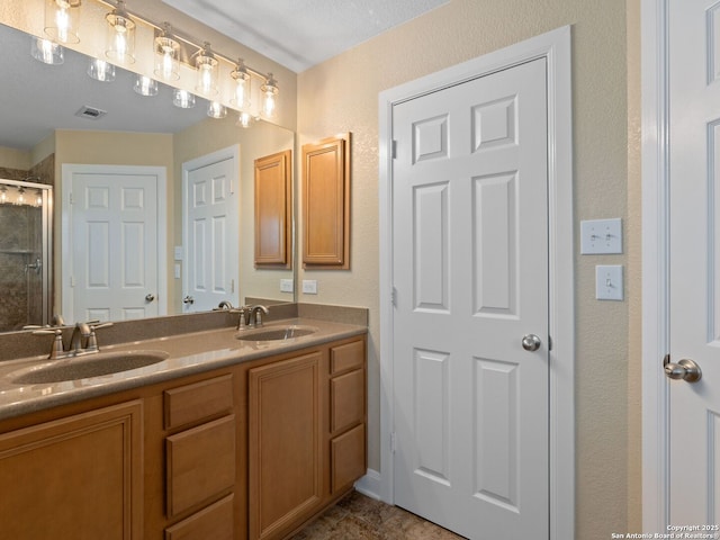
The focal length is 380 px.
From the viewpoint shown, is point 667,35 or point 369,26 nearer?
point 667,35

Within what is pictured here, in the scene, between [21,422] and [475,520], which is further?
[475,520]

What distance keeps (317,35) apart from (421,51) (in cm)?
60

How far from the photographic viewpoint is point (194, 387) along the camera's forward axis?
51.7 inches

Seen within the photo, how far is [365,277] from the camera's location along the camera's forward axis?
2133mm

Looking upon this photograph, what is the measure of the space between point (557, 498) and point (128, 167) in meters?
2.29

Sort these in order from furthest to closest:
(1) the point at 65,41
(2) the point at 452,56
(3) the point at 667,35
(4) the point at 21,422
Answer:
(2) the point at 452,56 → (1) the point at 65,41 → (3) the point at 667,35 → (4) the point at 21,422

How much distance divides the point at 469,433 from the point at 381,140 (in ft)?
4.95

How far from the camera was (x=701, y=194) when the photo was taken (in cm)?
111

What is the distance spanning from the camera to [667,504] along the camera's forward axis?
3.92 ft

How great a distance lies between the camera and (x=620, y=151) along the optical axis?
136 cm

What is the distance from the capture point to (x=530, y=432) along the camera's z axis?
1.55 meters

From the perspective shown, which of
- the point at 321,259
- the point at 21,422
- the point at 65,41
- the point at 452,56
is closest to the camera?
the point at 21,422

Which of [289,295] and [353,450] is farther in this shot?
[289,295]

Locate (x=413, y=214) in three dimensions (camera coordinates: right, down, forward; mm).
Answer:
(268, -279, 1908)

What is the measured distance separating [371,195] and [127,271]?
125 centimetres

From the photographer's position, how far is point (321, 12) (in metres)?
1.90

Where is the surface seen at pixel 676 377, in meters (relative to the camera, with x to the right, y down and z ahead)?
(0.94, 0.32, 1.13)

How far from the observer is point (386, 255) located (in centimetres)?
201

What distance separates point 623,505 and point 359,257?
60.3 inches

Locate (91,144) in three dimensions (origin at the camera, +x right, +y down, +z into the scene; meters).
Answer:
(-1.15, -0.54, 1.63)

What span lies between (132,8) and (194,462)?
6.25 ft

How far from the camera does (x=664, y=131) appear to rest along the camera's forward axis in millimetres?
1201
